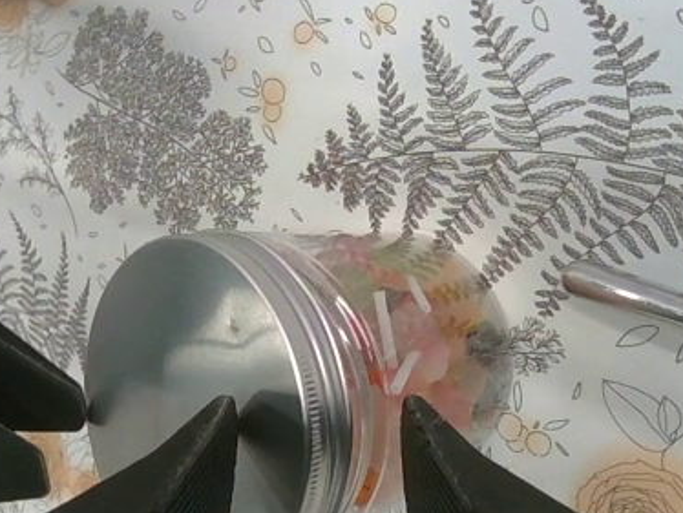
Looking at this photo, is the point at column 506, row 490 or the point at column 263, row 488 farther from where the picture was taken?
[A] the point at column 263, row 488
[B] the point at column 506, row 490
A
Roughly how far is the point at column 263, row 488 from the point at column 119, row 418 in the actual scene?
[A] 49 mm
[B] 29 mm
A
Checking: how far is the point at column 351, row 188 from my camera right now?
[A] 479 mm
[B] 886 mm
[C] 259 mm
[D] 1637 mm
C
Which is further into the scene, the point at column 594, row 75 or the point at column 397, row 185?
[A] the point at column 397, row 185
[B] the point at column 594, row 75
A
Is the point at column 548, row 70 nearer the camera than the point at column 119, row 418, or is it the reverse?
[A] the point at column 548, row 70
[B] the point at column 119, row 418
B
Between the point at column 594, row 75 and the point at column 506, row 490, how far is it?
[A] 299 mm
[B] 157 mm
B
